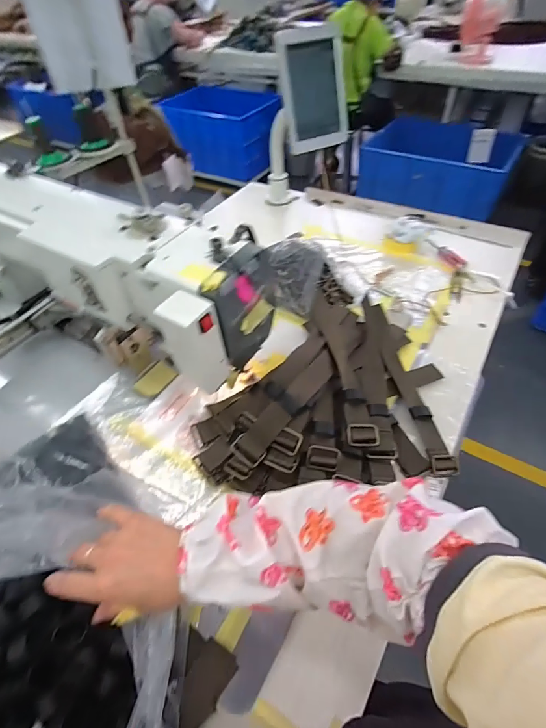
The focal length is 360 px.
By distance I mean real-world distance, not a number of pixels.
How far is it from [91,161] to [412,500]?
121.8 cm

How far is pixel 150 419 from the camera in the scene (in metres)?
0.59

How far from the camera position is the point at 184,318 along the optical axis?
0.39 metres

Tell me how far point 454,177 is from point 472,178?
10.3 centimetres

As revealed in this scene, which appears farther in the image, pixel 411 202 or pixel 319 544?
pixel 411 202

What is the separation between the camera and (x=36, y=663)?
12.97 inches

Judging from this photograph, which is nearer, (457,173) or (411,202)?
(457,173)

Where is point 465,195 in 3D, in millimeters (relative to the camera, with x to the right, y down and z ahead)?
(1150, -1010, 2174)

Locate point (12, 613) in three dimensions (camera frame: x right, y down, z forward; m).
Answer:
(-0.251, 0.241, 0.350)

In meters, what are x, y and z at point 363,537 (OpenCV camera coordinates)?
(0.070, 0.134, 0.281)

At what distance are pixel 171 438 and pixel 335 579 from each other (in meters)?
0.35

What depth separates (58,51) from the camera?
92.8 centimetres

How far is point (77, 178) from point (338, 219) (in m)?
0.81

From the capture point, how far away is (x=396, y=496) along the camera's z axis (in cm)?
29.4

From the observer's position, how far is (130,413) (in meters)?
0.60

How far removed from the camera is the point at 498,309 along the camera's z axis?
0.72m

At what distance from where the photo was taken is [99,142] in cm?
105.4

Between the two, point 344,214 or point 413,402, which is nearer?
point 413,402

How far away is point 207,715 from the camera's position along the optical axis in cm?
36.5

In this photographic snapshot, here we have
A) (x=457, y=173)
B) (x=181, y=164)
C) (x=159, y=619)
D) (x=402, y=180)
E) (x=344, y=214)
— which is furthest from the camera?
(x=402, y=180)

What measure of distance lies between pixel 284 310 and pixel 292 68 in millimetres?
491

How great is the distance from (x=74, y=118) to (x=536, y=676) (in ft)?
4.46

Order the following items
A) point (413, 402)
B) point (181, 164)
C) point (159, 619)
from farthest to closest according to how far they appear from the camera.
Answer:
point (181, 164)
point (413, 402)
point (159, 619)
